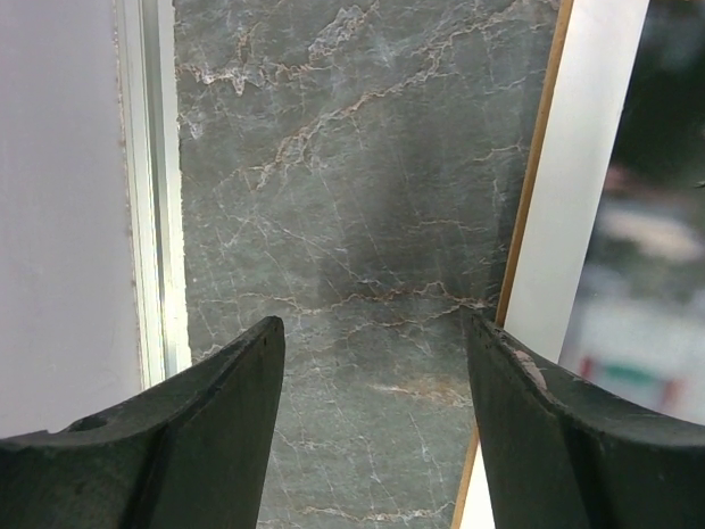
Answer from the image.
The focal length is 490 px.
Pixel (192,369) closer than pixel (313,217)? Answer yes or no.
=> yes
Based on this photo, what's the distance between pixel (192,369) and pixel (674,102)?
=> roughly 0.124 m
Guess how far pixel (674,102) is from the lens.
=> About 0.111 m.
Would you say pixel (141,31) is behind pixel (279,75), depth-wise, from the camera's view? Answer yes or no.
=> yes
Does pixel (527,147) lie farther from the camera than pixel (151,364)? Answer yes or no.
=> no
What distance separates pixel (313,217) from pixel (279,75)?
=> 0.047 m or so.
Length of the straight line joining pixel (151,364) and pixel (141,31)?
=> Close to 0.179 m.
